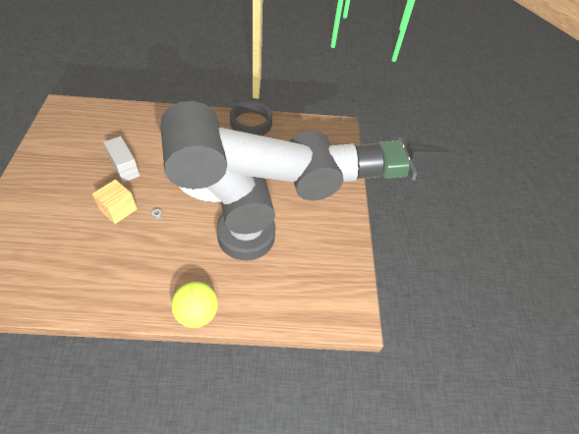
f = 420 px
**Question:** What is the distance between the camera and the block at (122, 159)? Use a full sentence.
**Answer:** The block at (122, 159) lies at roughly 31.4 in from the camera.

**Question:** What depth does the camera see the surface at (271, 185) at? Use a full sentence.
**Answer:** The z-distance from the camera to the surface at (271, 185) is 33.6 in.

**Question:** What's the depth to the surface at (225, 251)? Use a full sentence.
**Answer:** The photo places the surface at (225, 251) at a depth of 29.0 in.

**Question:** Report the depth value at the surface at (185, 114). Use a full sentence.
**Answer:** The camera sees the surface at (185, 114) at a depth of 21.4 in.

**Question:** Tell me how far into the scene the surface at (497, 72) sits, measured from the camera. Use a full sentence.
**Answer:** The surface at (497, 72) sits 100.2 in from the camera.

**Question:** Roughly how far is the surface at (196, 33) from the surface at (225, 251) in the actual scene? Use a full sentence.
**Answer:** In the real scene, the surface at (196, 33) and the surface at (225, 251) are separated by 86.9 in, point to point.

